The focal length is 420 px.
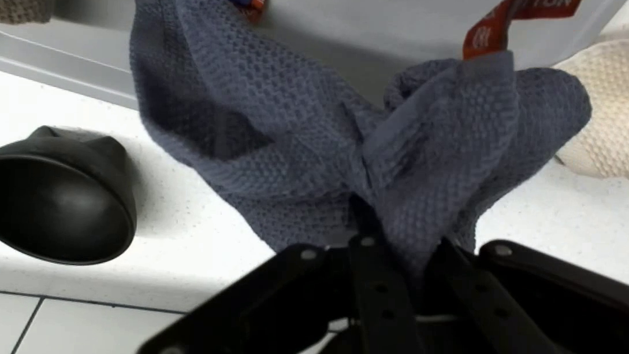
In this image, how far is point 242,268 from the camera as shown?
18.01 inches

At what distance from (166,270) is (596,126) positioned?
42.2cm

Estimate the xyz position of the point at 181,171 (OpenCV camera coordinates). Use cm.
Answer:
(-11.7, -0.5, 36.6)

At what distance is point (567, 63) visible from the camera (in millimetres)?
279

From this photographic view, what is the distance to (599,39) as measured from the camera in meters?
0.290

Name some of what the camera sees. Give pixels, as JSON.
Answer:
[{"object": "red tag", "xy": [546, 1]}, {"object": "slate-blue cloth", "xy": [324, 130]}]

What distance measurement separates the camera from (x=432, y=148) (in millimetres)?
136

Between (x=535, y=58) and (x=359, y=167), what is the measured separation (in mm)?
215

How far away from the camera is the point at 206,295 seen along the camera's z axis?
492 millimetres

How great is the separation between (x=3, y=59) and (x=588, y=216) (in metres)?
0.496

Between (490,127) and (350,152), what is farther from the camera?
(350,152)

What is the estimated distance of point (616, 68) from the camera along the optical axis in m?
0.279

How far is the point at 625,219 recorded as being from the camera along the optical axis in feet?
1.336

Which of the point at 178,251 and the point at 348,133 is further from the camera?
the point at 178,251

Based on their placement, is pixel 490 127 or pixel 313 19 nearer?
pixel 490 127

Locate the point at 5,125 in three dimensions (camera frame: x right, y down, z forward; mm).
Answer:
(-251, -42, 333)

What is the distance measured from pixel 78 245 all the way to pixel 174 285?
0.475ft

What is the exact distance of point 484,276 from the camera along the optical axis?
0.103 meters
